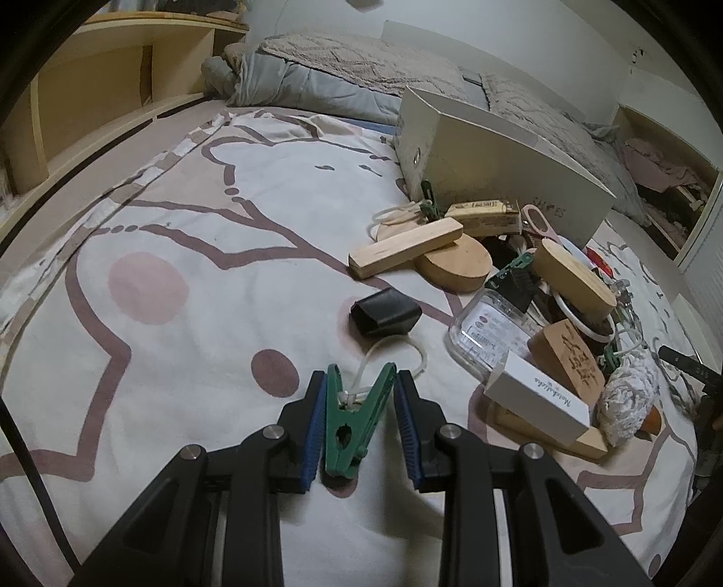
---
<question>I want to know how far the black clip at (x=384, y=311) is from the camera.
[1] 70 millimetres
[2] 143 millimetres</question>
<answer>2</answer>
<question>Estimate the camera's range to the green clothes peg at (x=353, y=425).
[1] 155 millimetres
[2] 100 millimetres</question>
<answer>2</answer>
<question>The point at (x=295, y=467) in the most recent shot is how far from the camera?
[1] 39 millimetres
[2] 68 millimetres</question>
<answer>2</answer>
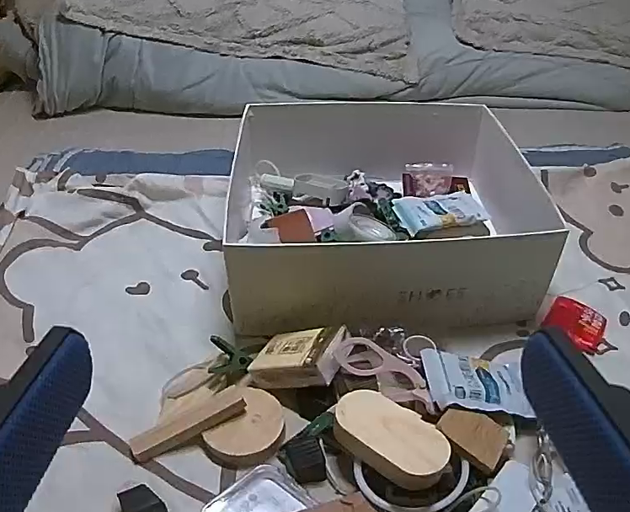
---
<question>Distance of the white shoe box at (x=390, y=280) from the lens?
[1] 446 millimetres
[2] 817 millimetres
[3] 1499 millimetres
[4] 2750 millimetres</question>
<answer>1</answer>
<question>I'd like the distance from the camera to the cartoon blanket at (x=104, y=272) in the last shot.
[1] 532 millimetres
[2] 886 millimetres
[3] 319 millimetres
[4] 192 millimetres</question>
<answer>1</answer>
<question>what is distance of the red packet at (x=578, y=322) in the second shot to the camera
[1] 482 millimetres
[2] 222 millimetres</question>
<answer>1</answer>
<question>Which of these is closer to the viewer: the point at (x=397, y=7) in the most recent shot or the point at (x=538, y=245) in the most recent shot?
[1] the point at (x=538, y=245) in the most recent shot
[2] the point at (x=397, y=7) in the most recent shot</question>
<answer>1</answer>
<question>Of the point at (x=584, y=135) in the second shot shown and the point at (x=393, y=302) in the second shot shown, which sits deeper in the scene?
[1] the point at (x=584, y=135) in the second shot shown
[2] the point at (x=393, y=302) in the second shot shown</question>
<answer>1</answer>
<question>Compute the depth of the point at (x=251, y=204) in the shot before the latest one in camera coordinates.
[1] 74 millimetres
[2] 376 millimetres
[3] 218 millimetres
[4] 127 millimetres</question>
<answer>3</answer>
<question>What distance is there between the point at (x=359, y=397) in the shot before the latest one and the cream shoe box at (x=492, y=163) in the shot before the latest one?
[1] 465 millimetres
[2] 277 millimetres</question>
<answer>2</answer>
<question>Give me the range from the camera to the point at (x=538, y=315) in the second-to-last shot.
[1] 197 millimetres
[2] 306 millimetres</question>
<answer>1</answer>
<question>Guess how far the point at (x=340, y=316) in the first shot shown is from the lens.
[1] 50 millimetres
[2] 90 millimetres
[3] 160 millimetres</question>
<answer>3</answer>
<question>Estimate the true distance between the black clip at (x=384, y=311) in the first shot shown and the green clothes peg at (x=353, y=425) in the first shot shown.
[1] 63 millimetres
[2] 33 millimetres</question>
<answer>1</answer>
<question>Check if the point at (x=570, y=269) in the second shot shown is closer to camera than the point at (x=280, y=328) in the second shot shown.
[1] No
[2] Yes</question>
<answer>1</answer>
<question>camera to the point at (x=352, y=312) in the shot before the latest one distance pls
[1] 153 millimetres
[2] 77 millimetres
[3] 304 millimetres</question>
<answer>1</answer>
